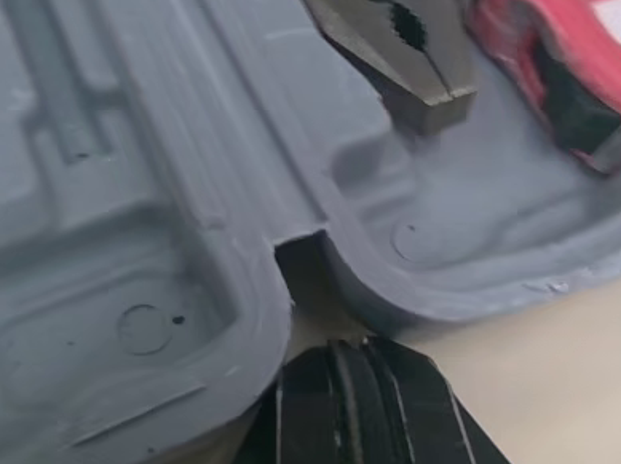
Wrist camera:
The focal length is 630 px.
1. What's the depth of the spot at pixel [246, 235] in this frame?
8.3 centimetres.
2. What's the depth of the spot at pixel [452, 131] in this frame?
11.2 centimetres.
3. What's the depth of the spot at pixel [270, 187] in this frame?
8.8 centimetres.
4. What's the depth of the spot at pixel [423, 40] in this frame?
10.8 centimetres.
